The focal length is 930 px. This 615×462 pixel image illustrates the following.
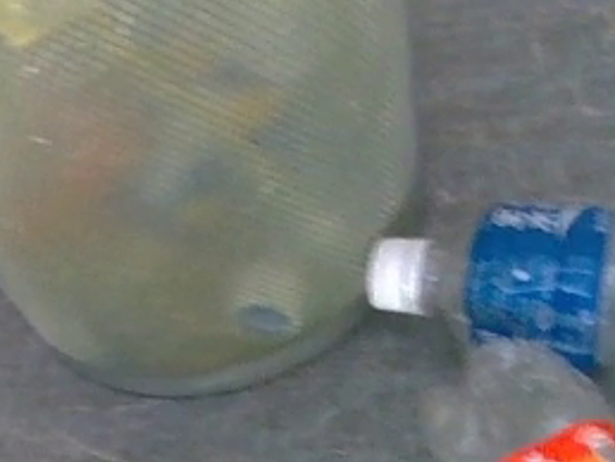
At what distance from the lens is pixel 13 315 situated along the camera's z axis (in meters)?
0.481

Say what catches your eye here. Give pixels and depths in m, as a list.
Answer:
- blue-labelled bottle (561, 272): 0.351 m
- bin (110, 77): 0.269 m

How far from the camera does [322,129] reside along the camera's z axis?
1.136 ft

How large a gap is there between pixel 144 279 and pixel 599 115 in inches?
9.72

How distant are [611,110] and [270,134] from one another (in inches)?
8.70

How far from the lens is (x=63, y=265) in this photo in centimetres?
34.9

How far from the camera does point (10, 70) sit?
26.0cm

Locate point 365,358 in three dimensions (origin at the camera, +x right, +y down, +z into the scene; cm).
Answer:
(2.5, 5.6, 41.5)

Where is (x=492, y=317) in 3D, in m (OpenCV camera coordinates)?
(0.067, 0.033, 0.359)

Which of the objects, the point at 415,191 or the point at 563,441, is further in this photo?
the point at 415,191

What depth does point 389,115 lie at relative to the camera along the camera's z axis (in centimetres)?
38.7

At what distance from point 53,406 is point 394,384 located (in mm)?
162

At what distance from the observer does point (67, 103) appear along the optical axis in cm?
27.6

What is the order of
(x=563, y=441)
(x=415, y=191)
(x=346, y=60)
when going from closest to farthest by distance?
(x=563, y=441) → (x=346, y=60) → (x=415, y=191)

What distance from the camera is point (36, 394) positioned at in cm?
44.1

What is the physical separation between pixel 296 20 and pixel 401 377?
6.68 inches

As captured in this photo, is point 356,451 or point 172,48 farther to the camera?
point 356,451

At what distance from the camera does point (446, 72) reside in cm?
53.0
